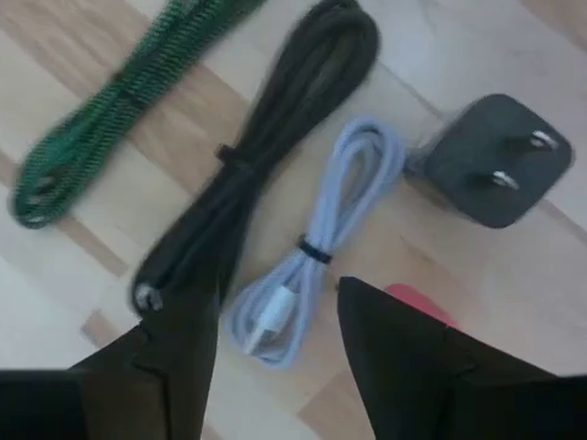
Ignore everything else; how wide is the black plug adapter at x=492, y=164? 3.3cm.
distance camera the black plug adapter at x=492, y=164 11.4cm.
